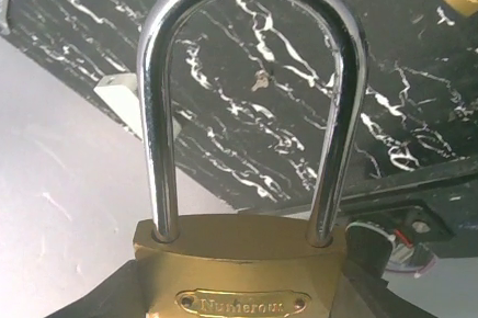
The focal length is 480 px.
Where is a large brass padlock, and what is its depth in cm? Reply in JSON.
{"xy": [237, 270], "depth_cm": 12.6}
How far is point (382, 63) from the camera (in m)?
0.373
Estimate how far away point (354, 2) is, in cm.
33.6
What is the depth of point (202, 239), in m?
0.132
